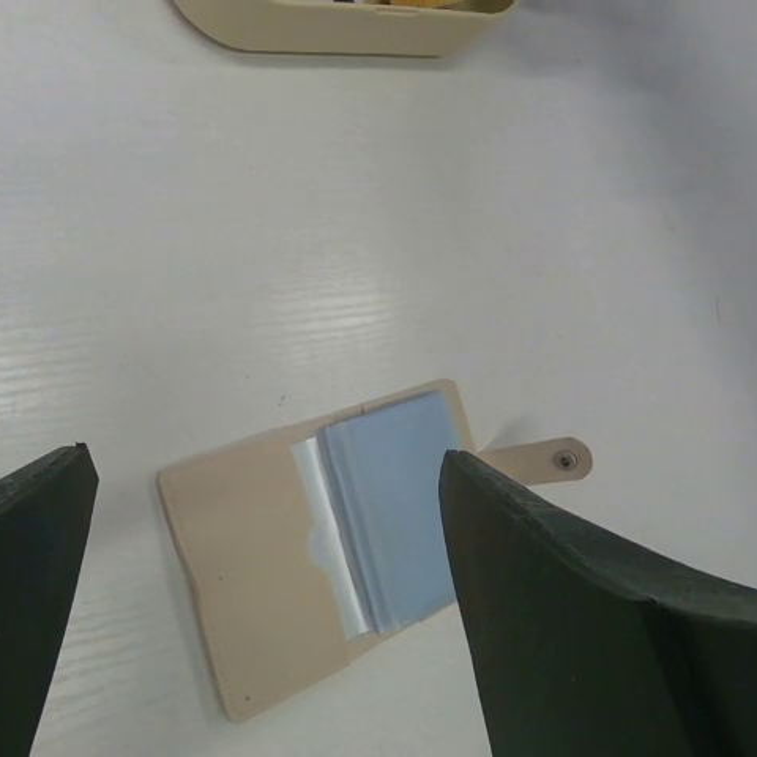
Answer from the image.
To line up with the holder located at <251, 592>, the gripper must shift left.
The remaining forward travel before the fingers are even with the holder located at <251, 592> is 0.030 metres.
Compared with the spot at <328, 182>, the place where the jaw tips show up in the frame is lower.
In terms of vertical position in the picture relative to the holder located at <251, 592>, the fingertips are further up.
